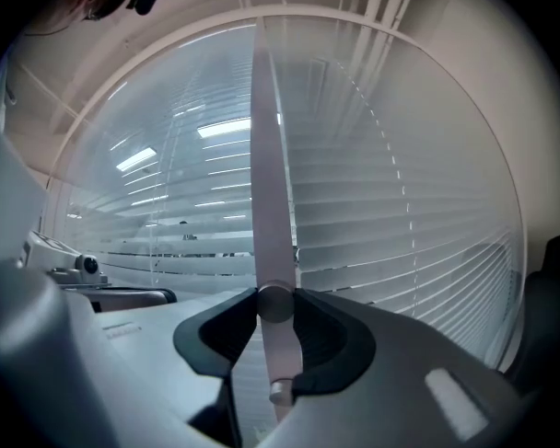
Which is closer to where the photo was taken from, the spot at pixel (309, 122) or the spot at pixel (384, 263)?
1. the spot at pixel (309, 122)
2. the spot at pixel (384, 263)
2.
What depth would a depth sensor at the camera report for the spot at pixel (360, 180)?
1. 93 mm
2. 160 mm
2.
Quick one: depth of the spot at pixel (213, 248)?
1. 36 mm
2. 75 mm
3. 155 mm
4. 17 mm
3.
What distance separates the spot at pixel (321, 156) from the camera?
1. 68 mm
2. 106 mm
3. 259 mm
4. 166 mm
4.
